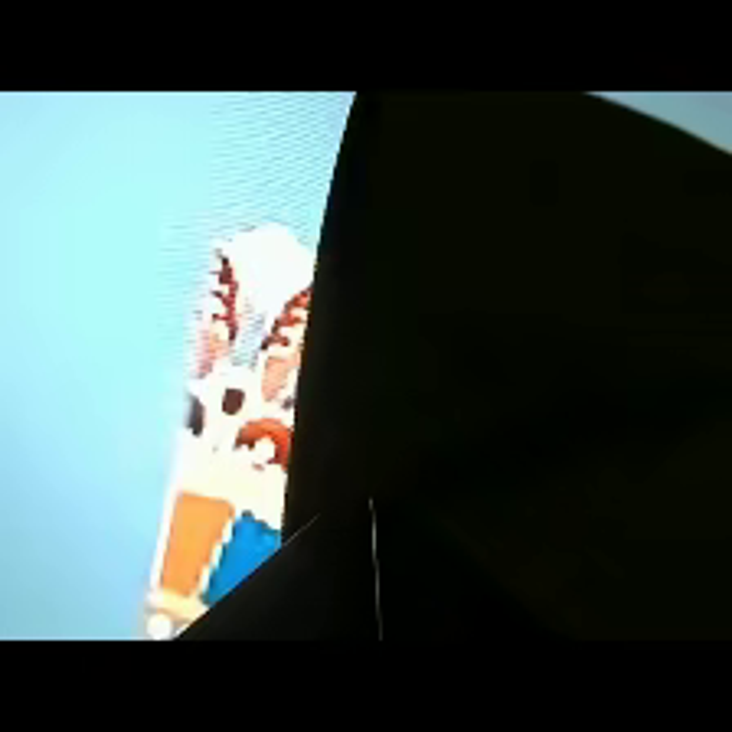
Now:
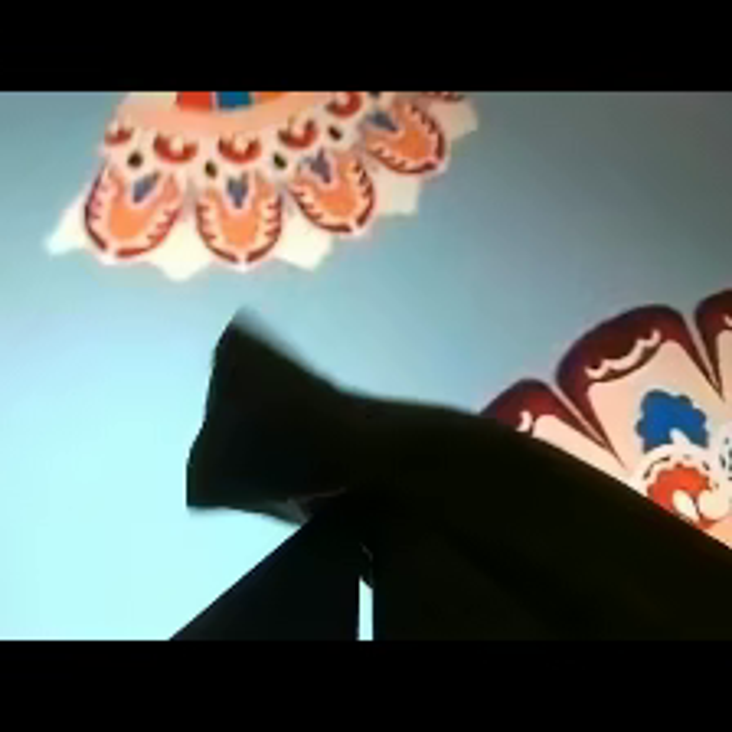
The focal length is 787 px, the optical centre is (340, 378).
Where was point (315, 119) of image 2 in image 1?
out of view
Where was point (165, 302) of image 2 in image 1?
out of view
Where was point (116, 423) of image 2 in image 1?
out of view
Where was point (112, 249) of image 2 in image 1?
out of view
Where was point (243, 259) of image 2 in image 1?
out of view
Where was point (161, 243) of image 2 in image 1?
out of view
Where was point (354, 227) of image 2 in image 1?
out of view
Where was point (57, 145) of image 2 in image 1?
out of view
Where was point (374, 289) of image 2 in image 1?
out of view
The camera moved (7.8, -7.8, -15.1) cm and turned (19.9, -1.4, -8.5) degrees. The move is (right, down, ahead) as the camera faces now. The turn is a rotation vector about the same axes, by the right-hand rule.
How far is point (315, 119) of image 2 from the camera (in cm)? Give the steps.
In image 1: out of view, so can't triangulate
Depth by eye ~ 46.3 cm
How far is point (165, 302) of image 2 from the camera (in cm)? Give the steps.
In image 1: out of view, so can't triangulate
Depth by eye ~ 41.7 cm
